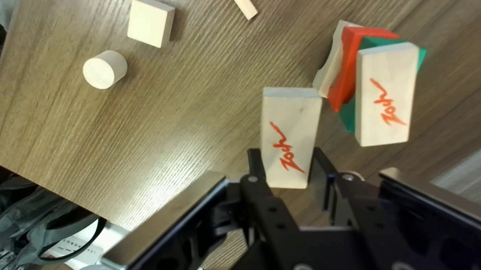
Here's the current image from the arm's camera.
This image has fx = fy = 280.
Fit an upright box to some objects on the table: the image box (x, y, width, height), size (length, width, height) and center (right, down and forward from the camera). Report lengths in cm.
wooden cylinder: [83, 50, 44, 39]; [3.2, 2.7, 3.0]; [-12.4, -6.4, 26.1] cm

